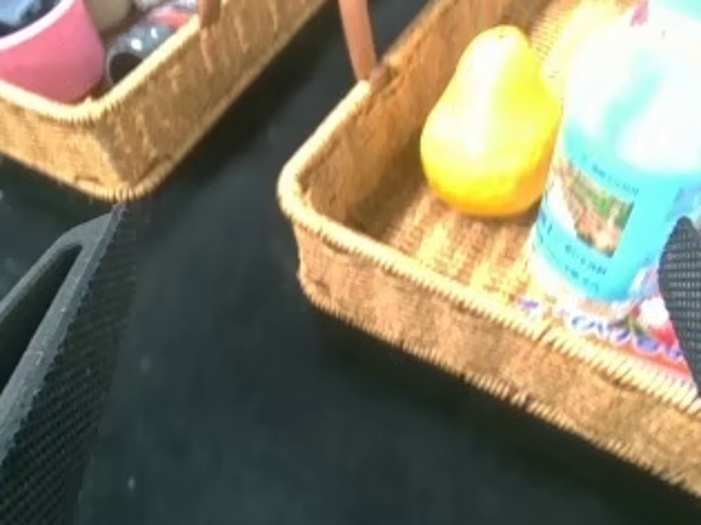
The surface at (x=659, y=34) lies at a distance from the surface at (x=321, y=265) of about 0.170 metres.
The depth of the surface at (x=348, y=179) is 0.363 metres.
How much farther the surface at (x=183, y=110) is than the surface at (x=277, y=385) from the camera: 0.079 metres.
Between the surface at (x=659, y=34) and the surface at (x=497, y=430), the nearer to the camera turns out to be the surface at (x=659, y=34).
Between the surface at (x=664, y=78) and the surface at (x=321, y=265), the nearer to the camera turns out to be the surface at (x=664, y=78).
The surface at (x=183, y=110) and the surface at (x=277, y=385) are 0.176 metres apart.
